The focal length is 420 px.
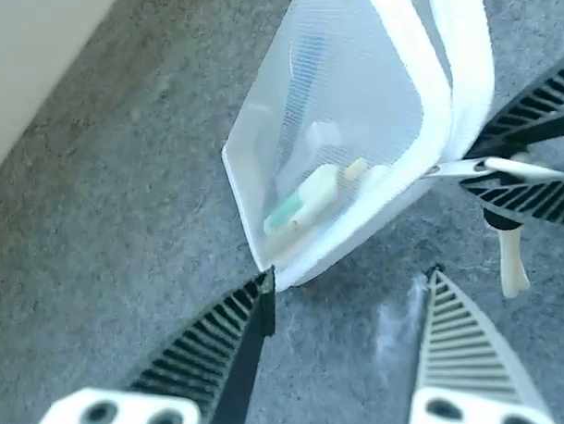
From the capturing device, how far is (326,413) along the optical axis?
0.28 meters

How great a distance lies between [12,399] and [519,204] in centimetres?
43.4

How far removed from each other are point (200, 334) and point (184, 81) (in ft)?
1.05

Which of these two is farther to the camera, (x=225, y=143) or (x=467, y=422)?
(x=225, y=143)

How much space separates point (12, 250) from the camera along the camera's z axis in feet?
1.35

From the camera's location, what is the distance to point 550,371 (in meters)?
0.24

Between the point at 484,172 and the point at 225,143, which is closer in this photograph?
the point at 484,172

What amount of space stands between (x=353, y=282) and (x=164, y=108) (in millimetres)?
230

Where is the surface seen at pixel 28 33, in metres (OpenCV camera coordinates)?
(-0.247, -0.173, 0.412)

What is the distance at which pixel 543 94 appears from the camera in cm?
12.5

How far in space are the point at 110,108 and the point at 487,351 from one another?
1.305ft

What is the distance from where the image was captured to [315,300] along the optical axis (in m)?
0.29

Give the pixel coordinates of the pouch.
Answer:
[343,112]

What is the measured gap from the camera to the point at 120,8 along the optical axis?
1.406ft

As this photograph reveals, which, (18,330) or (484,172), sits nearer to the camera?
(484,172)

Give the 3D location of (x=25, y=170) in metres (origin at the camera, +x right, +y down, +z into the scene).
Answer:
(-0.258, -0.041, 0.427)

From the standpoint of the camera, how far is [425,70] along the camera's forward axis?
129mm

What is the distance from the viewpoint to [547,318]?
9.57 inches
